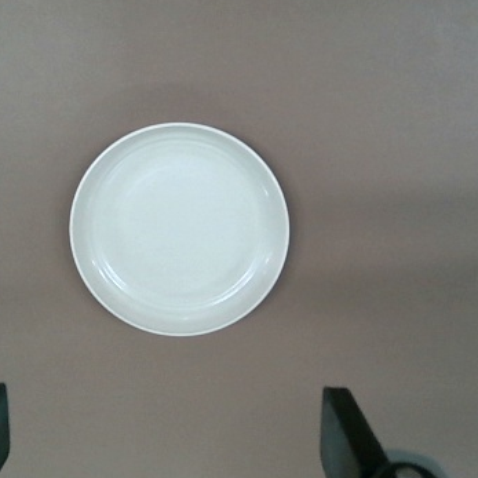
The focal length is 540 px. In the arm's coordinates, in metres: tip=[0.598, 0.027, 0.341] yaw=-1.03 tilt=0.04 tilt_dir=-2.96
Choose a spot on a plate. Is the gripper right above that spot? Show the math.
Plate: at (181, 222)
Going straight down, the gripper lands at: (194, 212)
Error right in the image ≈ -0.014 m
Error up in the image ≈ -0.009 m
Image right, in the arm's axes = (cos(yaw), sin(yaw)) = (cos(-1.03), sin(-1.03)) = (0.515, -0.857)
Image up, in the arm's axes = (-sin(yaw), cos(yaw)) = (0.857, 0.515)
Move = error right × image right + error up × image up = -0.014 × (0.515, -0.857) + (-0.009) × (0.857, 0.515) = (-0.015, 0.007) m
Goal = tip + move = (0.598, 0.027) + (-0.015, 0.007) = (0.583, 0.034) m
Distance to move = √((-0.015)² + 0.007²) = 0.017 m
Lined up (within 0.02 m)? 0.017 < 0.02, so yes
